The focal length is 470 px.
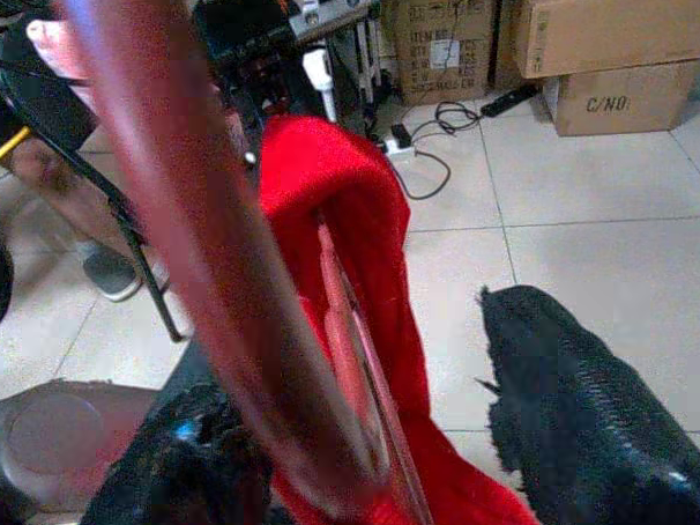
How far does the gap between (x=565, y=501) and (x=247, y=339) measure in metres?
0.05

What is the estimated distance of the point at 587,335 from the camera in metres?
0.08

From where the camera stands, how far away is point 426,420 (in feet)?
0.51

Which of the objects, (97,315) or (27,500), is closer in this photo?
(27,500)

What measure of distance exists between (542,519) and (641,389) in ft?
0.09

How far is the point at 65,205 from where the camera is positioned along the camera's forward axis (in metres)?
1.08

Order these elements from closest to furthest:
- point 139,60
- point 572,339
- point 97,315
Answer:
point 139,60
point 572,339
point 97,315

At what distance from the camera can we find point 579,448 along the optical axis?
0.209ft

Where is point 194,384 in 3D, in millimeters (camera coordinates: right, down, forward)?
(-24, 19, 71)

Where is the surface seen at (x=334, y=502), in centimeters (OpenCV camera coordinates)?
(-0.2, 3.6, 7.0)

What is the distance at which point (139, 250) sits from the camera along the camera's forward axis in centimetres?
88.9

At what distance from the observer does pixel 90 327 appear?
1220mm

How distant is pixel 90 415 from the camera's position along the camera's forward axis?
1.016ft

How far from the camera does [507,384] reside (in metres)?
0.08

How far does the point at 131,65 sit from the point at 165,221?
0.058 ft

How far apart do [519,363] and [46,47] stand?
88.0 cm

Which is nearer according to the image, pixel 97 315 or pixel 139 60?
pixel 139 60
